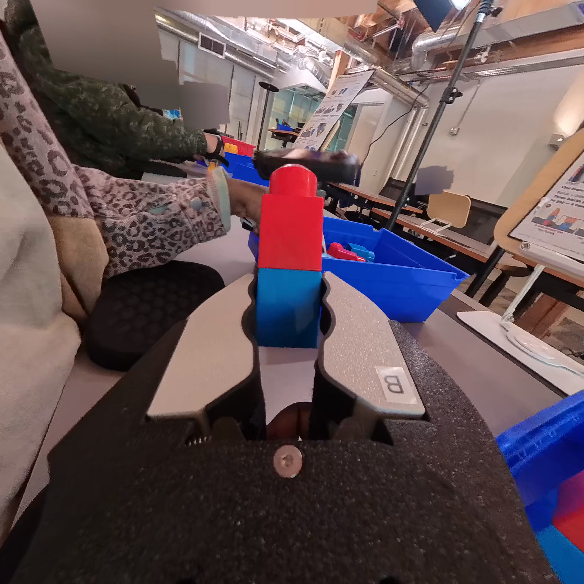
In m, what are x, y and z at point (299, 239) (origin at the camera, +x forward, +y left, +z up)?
(0.120, -0.004, 0.026)

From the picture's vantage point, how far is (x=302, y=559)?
0.039 meters

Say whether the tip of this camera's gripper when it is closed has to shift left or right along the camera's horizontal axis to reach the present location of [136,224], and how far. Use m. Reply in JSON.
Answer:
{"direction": "left", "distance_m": 0.182}

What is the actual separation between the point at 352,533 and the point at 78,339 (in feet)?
0.833

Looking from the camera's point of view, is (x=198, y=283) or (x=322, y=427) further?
(x=198, y=283)

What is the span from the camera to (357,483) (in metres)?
0.047

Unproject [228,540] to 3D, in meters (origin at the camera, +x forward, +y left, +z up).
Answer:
(0.040, 0.010, -0.041)

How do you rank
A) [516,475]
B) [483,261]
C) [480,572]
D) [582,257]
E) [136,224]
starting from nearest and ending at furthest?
[480,572], [516,475], [136,224], [582,257], [483,261]

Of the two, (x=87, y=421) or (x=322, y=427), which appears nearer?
(x=87, y=421)

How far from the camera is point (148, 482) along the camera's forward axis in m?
0.047

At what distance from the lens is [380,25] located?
13.302ft

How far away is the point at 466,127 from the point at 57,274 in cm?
618.4

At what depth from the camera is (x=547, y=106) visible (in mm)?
3528

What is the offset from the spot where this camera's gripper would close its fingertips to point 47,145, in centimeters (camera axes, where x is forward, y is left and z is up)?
(7.5, 21.7, 12.3)

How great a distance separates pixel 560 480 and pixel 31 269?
486mm

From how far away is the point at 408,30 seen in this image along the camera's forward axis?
420.3 cm

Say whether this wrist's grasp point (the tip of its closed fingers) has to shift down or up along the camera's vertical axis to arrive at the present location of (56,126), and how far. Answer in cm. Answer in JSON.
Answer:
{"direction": "up", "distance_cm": 47.2}

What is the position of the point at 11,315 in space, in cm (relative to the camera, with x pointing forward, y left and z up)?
(17.3, 19.8, -1.7)

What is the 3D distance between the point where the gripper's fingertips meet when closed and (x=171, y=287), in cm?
19.8

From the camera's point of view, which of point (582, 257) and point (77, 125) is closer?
point (582, 257)

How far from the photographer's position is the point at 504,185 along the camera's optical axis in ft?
12.957

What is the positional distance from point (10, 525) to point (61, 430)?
0.044m

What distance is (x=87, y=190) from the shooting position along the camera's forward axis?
286 millimetres

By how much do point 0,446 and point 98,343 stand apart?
80mm

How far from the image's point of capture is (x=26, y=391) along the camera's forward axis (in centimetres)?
15.1

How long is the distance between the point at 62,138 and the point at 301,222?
1.018 meters

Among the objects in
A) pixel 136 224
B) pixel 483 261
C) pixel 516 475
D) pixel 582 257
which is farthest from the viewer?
pixel 483 261
